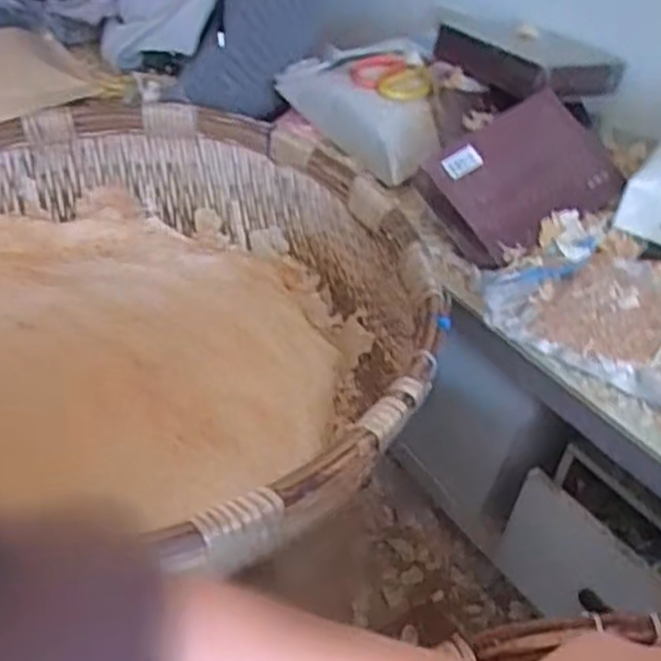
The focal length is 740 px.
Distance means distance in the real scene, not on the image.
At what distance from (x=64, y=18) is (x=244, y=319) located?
54.7 cm

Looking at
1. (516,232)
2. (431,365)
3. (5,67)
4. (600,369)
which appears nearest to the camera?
(431,365)

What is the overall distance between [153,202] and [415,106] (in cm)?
39.5

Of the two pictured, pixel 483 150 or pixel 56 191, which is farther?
pixel 56 191

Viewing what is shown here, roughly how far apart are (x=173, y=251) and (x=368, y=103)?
1.023 ft

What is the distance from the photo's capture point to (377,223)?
861 mm

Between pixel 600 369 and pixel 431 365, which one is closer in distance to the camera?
pixel 431 365

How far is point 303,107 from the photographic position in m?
1.01

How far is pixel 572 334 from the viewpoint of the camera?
0.75 metres

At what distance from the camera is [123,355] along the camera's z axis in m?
0.88

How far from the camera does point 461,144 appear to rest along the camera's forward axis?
2.726 feet

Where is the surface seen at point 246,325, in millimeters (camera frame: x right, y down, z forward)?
(-101, -5, 883)

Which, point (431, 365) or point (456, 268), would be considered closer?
point (431, 365)

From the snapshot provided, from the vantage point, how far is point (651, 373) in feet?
2.33

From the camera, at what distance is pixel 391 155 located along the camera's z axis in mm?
914

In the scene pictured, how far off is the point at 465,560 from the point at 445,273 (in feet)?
1.39

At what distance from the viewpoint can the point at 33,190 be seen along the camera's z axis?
1.02 m

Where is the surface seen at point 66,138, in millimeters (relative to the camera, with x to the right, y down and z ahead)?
(-359, -260, 1001)

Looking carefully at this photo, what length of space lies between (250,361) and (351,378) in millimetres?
117

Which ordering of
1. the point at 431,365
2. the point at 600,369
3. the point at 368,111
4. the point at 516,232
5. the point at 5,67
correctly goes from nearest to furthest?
the point at 431,365, the point at 600,369, the point at 516,232, the point at 368,111, the point at 5,67

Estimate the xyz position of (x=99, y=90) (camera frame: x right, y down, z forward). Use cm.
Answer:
(-31.8, -32.8, 102.3)

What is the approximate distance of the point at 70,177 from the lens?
3.377 feet

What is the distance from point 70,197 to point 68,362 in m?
0.28
